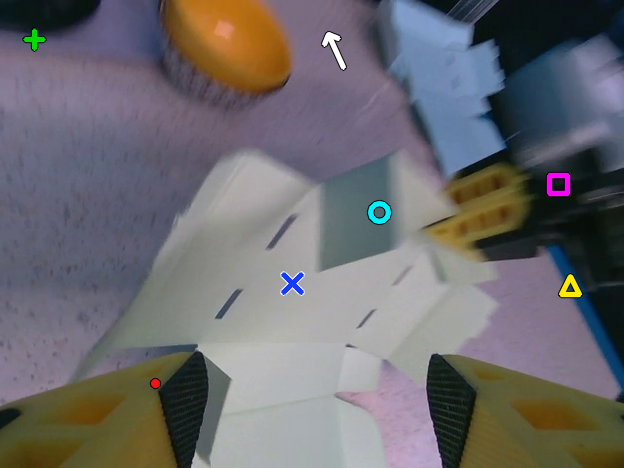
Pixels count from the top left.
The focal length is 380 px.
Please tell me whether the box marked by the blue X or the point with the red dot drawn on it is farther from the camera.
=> The box marked by the blue X.
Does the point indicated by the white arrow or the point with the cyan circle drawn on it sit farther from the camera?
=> The point indicated by the white arrow.
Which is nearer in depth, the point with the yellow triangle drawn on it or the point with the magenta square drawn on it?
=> The point with the magenta square drawn on it.
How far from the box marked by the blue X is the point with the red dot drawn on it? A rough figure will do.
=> 14 cm.
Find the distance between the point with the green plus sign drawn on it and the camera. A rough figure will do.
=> 28 cm.
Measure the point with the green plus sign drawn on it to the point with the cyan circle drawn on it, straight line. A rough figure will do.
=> 30 cm.
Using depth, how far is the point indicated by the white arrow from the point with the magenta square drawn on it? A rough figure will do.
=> 43 cm.
